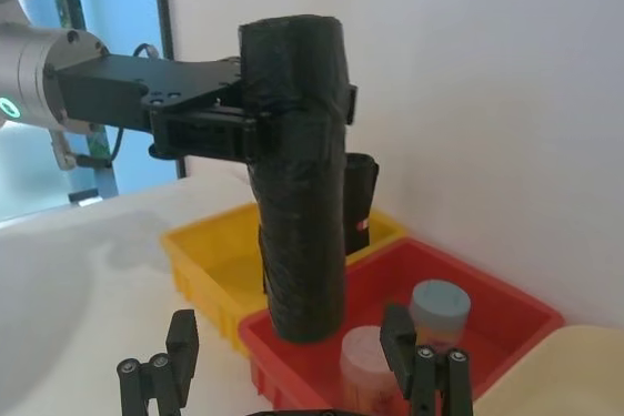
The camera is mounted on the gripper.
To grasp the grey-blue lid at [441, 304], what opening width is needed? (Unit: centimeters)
about 4.7 cm
